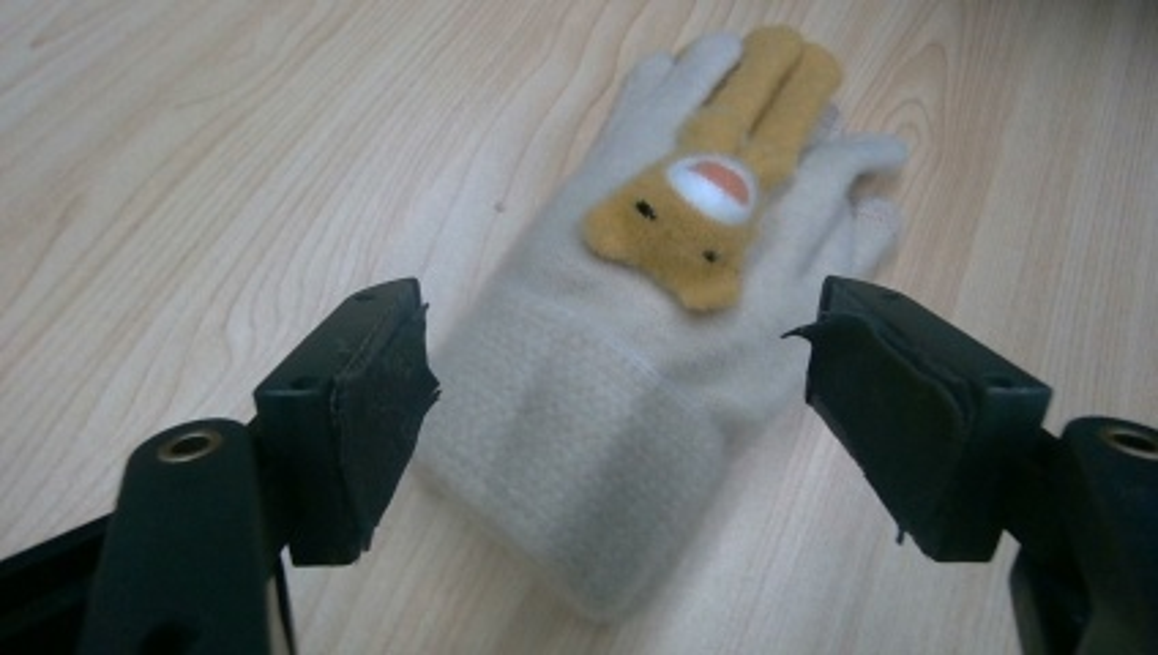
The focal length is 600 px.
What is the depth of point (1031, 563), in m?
0.066
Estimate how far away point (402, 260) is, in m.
0.193
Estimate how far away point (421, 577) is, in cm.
15.6
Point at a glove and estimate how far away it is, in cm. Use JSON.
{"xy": [610, 388], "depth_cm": 14.1}
